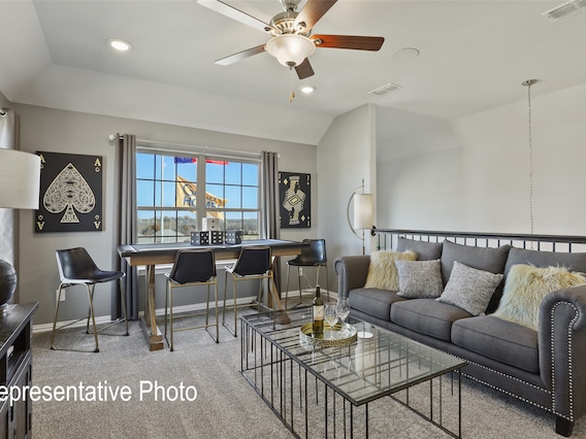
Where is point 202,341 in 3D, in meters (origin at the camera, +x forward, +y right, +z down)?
(3.35, -0.90, 1.22)

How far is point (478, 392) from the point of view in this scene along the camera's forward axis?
7.42 feet

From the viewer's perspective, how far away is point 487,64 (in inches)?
130

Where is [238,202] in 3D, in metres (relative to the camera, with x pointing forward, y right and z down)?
(5.02, -0.81, -0.26)

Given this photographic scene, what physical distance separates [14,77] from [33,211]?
1352 millimetres

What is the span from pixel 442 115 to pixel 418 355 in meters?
4.18

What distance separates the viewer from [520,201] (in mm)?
4631

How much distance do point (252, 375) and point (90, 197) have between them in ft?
9.34

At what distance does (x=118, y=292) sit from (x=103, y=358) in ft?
3.65

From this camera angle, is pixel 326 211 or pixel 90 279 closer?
pixel 90 279

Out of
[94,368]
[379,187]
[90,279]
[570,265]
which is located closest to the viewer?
[570,265]

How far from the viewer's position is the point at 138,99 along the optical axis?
402 centimetres

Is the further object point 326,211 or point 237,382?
point 326,211

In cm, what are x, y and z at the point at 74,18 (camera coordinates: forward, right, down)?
(261, -168, -156)

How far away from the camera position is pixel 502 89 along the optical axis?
3.92 metres

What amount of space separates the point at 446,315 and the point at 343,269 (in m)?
1.21

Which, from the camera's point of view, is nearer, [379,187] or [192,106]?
[192,106]

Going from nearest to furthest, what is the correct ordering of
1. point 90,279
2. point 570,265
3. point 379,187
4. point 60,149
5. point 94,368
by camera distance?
point 570,265 < point 94,368 < point 90,279 < point 60,149 < point 379,187

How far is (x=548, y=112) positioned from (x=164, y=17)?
4556 mm

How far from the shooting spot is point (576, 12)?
2448 millimetres

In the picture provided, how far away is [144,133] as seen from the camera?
426cm

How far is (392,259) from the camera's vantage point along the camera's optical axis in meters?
3.43

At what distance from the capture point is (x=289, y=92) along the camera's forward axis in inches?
164
